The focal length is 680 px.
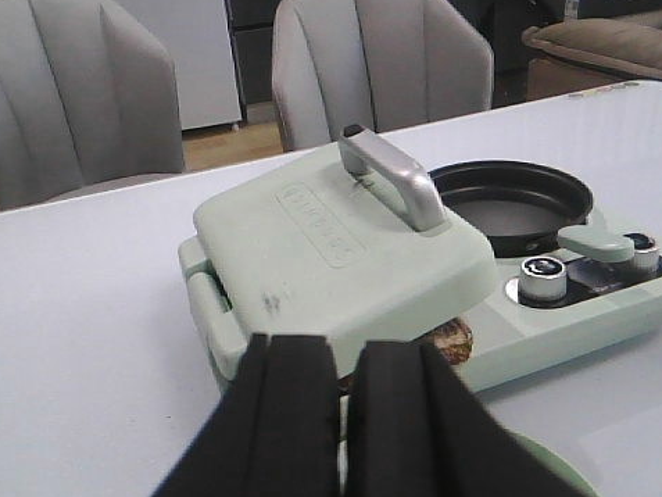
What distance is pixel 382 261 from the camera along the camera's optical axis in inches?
17.40

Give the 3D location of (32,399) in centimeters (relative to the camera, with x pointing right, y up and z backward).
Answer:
(-23.0, -11.6, -54.0)

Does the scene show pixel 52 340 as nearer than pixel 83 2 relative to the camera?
Yes

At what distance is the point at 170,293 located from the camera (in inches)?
25.99

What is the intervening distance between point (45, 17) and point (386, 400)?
1.771 m

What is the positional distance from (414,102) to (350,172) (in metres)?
0.988

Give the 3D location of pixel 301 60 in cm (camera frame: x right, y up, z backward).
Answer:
(-5.9, 38.4, -138.1)

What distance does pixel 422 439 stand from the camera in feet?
0.301

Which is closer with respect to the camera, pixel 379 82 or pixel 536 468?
pixel 536 468

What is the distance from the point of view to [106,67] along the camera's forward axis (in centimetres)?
167.3

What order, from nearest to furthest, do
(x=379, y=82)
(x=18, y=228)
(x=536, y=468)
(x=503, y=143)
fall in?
1. (x=536, y=468)
2. (x=18, y=228)
3. (x=503, y=143)
4. (x=379, y=82)

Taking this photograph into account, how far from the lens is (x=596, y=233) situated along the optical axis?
496mm

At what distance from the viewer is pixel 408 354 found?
4.39 inches

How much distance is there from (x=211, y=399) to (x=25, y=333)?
0.698ft

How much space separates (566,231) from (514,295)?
0.215ft

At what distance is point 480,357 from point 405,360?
35.4 cm

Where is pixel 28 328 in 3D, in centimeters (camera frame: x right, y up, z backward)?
(-27.3, -7.2, -63.1)

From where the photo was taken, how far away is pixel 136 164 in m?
1.769

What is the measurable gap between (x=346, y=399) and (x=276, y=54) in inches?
42.04

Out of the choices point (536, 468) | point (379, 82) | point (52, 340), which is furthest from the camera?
point (379, 82)

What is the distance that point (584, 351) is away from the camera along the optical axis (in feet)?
1.599

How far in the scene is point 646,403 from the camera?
0.475m

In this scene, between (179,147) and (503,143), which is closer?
(503,143)
